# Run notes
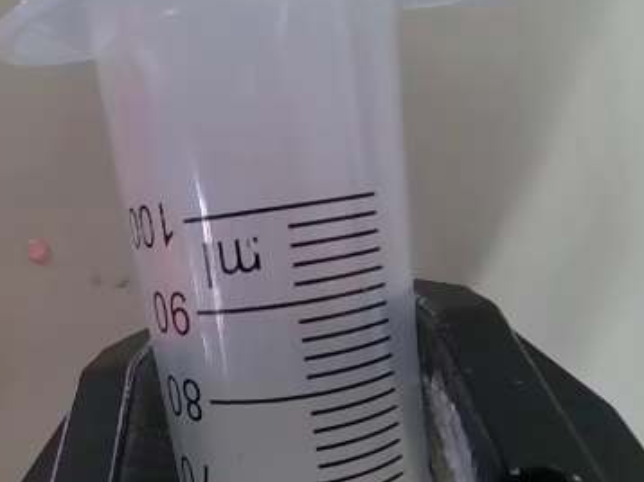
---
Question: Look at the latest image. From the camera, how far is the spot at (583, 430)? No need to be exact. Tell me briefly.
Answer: About 7 centimeters from the camera.

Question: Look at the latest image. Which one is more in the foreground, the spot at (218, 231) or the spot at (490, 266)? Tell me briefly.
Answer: It looks like the spot at (218, 231) is nearer.

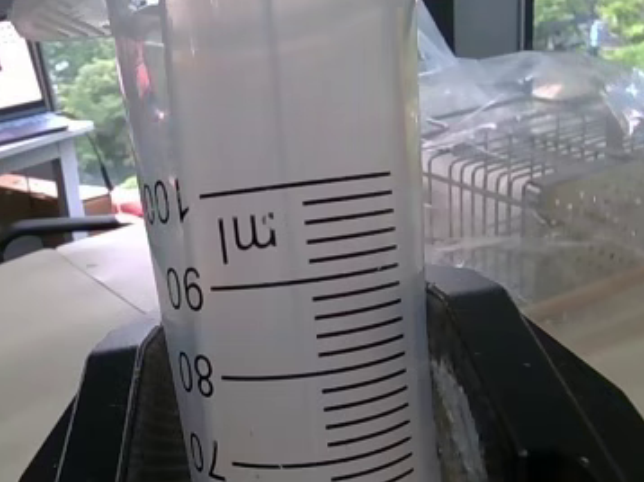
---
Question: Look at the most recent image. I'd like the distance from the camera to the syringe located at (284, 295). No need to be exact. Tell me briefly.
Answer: Looks like 8 centimeters.

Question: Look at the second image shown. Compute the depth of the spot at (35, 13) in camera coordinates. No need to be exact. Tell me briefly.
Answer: About 9 centimeters.

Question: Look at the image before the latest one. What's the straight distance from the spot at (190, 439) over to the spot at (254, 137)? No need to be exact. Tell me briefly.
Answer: About 3 centimeters.

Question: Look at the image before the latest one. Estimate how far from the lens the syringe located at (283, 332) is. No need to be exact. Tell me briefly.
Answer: It's about 8 centimeters away.

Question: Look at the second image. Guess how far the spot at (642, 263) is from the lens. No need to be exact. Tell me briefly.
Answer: I'd estimate 34 centimeters.

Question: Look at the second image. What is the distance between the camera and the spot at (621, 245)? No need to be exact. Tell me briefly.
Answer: The spot at (621, 245) sits about 34 centimeters away.

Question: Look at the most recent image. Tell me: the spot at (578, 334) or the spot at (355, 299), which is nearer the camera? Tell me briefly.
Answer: That would be the spot at (355, 299).

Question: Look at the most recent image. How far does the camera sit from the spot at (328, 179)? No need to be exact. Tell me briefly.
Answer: Close to 8 centimeters.

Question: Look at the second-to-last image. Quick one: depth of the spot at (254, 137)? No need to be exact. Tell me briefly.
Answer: Estimated at 7 centimeters.

